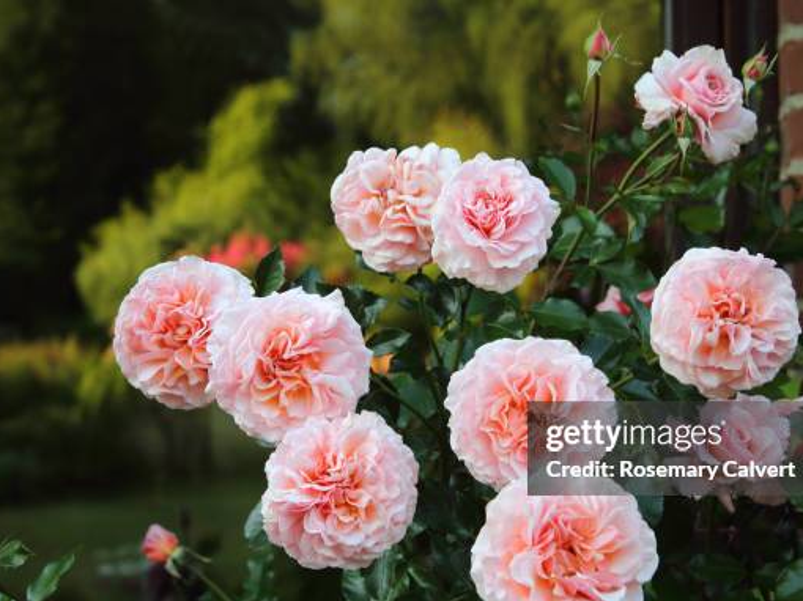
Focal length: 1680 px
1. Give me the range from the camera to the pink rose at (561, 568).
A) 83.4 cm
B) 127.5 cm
A) 83.4 cm
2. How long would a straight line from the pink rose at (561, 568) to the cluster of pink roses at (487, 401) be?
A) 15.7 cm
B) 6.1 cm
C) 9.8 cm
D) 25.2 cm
C) 9.8 cm
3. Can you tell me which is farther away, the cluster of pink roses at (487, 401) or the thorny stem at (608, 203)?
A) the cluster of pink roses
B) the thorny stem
B) the thorny stem
